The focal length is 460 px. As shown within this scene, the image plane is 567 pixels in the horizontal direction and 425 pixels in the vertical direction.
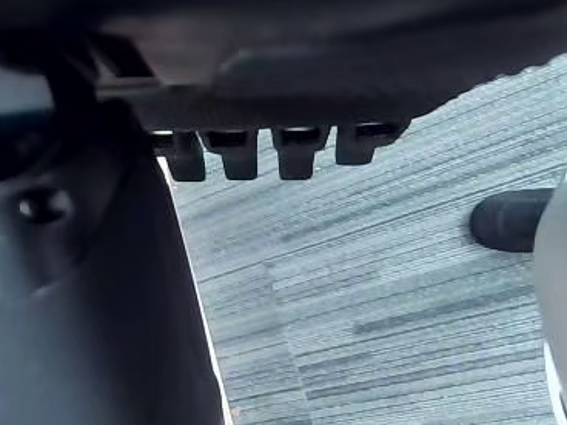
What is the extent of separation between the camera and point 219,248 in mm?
669

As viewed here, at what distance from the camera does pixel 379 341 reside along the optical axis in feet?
1.944

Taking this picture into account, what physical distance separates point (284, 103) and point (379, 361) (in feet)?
1.882

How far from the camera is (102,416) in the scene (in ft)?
0.188

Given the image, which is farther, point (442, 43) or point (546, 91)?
point (546, 91)

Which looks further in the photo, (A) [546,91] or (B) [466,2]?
(A) [546,91]

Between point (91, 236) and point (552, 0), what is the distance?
2.18 inches

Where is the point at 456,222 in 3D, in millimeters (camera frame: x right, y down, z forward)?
(206, 13, 573)

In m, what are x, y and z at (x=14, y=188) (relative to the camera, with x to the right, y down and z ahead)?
(-0.028, -0.002, 0.046)

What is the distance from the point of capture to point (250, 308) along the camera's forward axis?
649 mm

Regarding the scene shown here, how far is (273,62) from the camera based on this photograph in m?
0.056

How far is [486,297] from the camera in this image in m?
0.558

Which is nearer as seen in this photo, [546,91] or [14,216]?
[14,216]

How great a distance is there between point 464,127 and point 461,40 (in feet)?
1.848

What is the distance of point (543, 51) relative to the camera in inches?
2.30

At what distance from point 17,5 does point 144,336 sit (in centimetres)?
4.2

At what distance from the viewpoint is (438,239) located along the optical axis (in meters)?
0.578

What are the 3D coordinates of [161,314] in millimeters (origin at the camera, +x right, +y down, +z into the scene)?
(-18, 15, 67)

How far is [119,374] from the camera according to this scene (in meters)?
0.058

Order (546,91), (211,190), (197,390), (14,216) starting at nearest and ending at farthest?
(14,216) → (197,390) → (546,91) → (211,190)

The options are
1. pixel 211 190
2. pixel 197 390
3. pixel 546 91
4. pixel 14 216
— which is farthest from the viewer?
pixel 211 190

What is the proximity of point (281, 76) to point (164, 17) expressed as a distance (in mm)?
17

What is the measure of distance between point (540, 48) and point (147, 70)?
0.153ft
